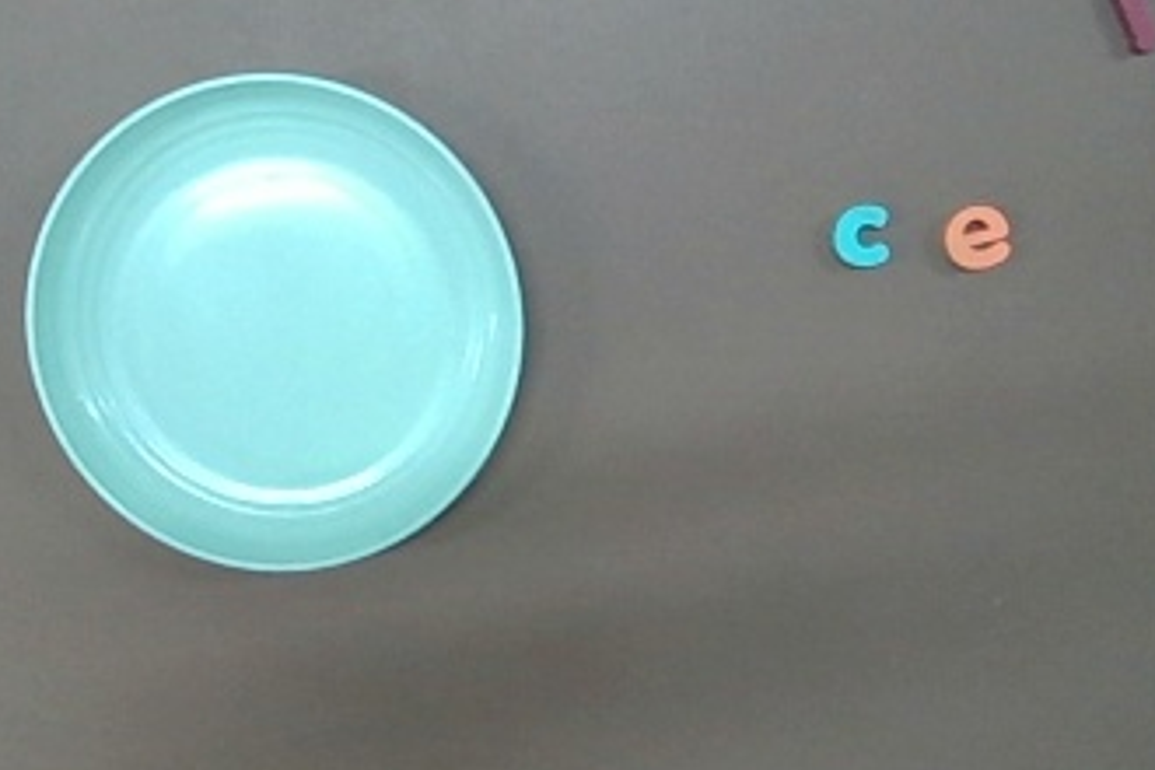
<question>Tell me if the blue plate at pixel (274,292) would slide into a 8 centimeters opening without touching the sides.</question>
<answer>Nope.</answer>
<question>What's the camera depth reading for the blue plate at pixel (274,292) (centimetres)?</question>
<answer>Roughly 55.1 centimeters from the viewpoint.</answer>
